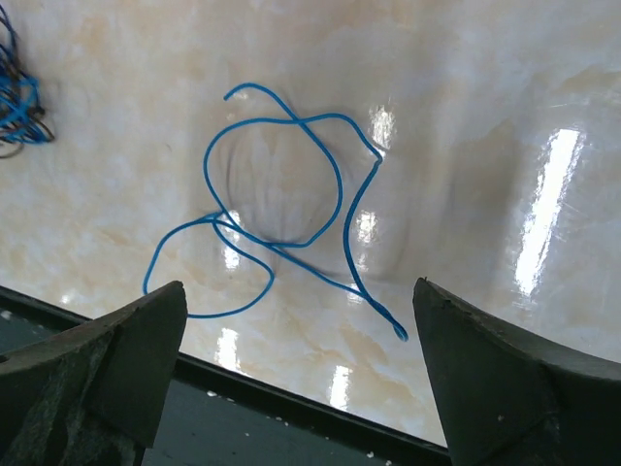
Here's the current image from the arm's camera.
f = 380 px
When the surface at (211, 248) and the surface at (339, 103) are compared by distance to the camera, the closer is the surface at (339, 103).
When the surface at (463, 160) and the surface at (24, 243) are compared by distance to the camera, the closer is the surface at (463, 160).
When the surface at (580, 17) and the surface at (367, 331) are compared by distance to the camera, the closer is the surface at (580, 17).
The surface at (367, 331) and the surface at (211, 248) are 95 mm apart.
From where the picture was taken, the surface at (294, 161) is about 181 mm away.
